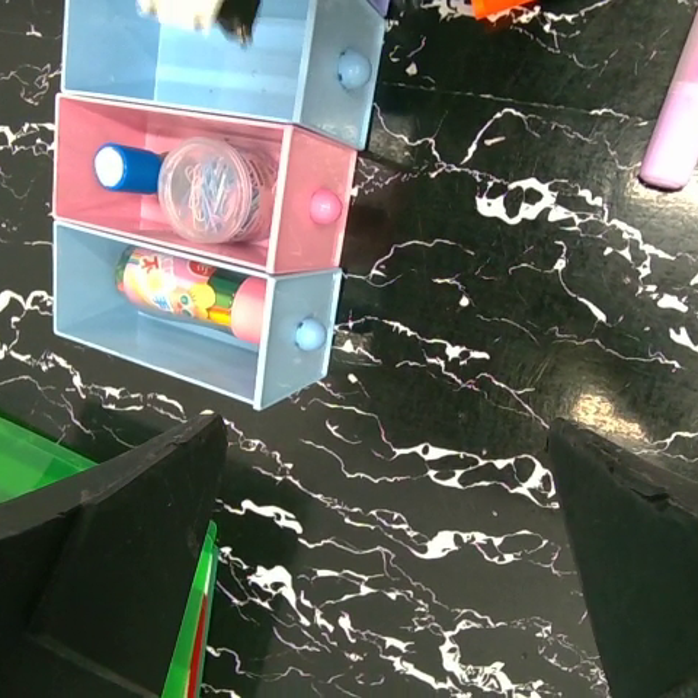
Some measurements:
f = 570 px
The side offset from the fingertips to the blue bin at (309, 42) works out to 1.5 in to the left.
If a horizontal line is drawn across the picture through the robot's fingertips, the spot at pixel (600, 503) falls below it.
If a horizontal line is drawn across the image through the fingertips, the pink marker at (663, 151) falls above it.
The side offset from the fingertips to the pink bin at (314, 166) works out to 1.6 in to the left.
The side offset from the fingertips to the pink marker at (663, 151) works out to 5.1 in to the right.
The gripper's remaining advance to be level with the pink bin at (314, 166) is 7.6 in.
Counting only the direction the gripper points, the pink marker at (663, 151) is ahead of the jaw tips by 6.6 in.
